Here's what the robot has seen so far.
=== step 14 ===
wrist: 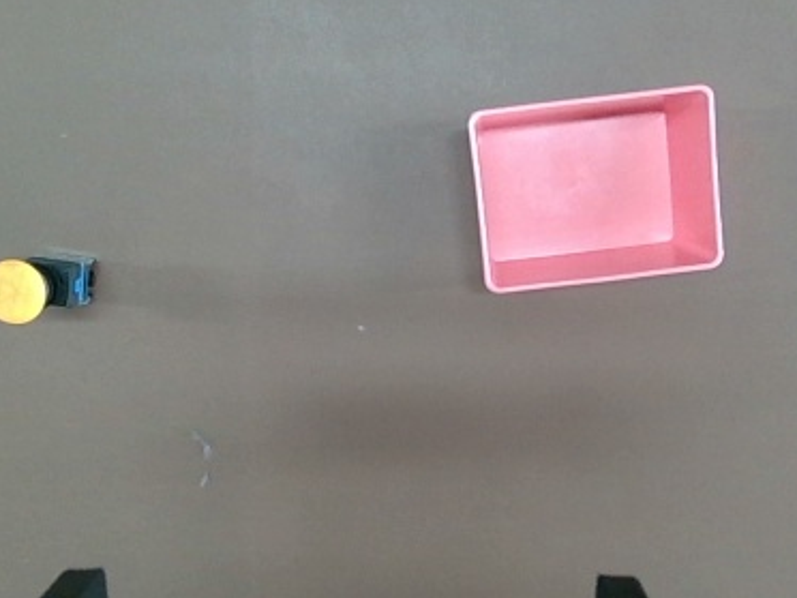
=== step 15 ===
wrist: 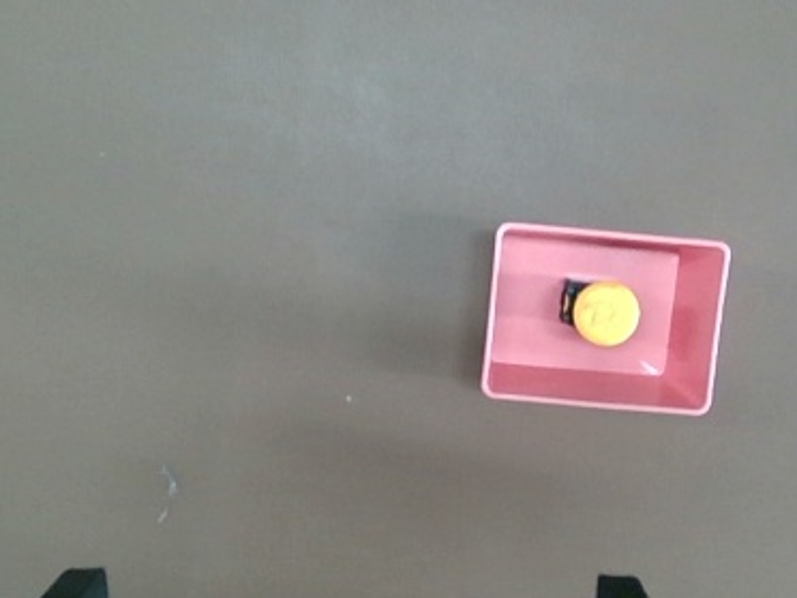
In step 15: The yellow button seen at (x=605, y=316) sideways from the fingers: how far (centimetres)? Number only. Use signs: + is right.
12.9
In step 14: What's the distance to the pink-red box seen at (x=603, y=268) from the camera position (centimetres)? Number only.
52.2
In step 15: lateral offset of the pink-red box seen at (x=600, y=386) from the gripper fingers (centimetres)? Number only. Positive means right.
13.9
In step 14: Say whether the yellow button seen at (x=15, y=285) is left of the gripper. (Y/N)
Y
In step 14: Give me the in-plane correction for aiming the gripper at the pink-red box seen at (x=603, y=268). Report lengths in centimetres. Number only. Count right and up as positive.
[13.3, 3.4]
